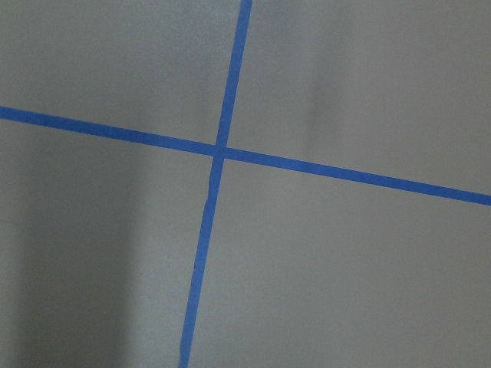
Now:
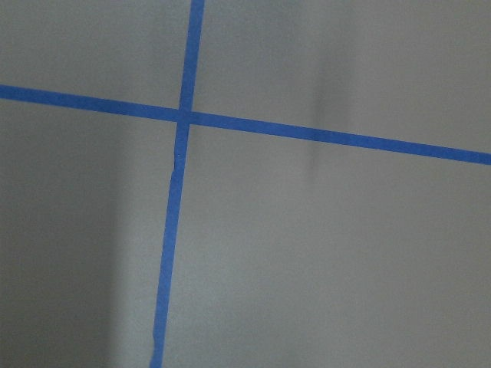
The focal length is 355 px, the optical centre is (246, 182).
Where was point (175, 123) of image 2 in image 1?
[211, 157]
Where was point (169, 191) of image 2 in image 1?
[202, 216]
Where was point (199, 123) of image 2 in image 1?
[233, 158]
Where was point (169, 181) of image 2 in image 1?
[202, 208]
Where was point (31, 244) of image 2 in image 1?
[77, 260]
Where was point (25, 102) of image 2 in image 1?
[83, 134]
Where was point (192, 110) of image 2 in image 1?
[227, 146]
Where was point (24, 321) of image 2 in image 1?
[65, 330]
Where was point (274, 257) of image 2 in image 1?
[292, 280]
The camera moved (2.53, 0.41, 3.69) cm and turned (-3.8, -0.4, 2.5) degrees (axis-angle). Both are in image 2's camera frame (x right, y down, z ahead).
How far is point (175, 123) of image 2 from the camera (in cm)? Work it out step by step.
Match in image 1: (211, 157)
Lens distortion: small
Corrected for the turn = (211, 157) rotated by (3.8, 0.4, -2.5) degrees = (212, 135)
Parallax in x = 212 - 175 = 37 px
Pixels from centre = 212 - 246 = -34 px
Depth = (focal length * move right - pixels from centre * move ahead) / parallax = (355 * 2.53 - (-34) * 3.69) / 37 = (898.15 - (-125.46)) / 37 = 1023.61 / 37 = 27.7 cm
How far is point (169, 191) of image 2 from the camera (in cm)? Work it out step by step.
Match in image 1: (202, 216)
Lens distortion: small
Corrected for the turn = (202, 216) rotated by (3.8, 0.4, -2.5) degrees = (206, 194)
Parallax in x = 206 - 169 = 37 px
Pixels from centre = 206 - 246 = -40 px
Depth = (focal length * move right - pixels from centre * move ahead) / parallax = (355 * 2.53 - (-40) * 3.69) / 37 = (898.15 - (-147.6)) / 37 = 1045.75 / 37 = 28.3 cm
